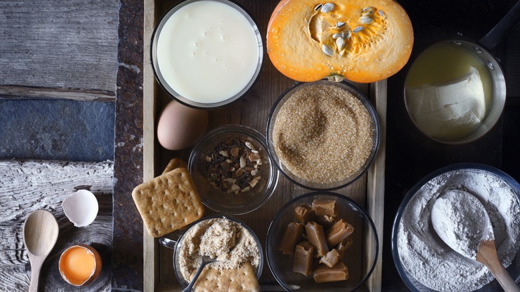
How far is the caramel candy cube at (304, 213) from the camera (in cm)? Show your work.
Endpoints: (294, 213), (315, 213)
Actual size ~ 2.1 cm
Size in the image = 315 - 294 = 21 px
Focal length ~ 600 px
Distance from the camera = focal length * actual size / size in the image = 600 * 2.1 / 21 = 60.0 cm
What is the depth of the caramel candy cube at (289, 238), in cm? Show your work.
Endpoints: (298, 222), (284, 254)
Actual size ~ 3.5 cm
Size in the image = sqrt((298 - 284)**2 + (254 - 222)**2) = 35 px
Distance from the camera = focal length * actual size / size in the image = 600 * 3.5 / 35 = 60.0 cm
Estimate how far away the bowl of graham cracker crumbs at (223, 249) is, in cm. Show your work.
Endpoints: (173, 255), (263, 255)
Actual size ~ 8.9 cm
Size in the image = 263 - 173 = 90 px
Distance from the camera = focal length * actual size / size in the image = 600 * 8.9 / 90 = 59.3 cm
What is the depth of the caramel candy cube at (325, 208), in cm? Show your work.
Endpoints: (312, 207), (335, 207)
Actual size ~ 2.3 cm
Size in the image = 335 - 312 = 23 px
Distance from the camera = focal length * actual size / size in the image = 600 * 2.3 / 23 = 60.0 cm
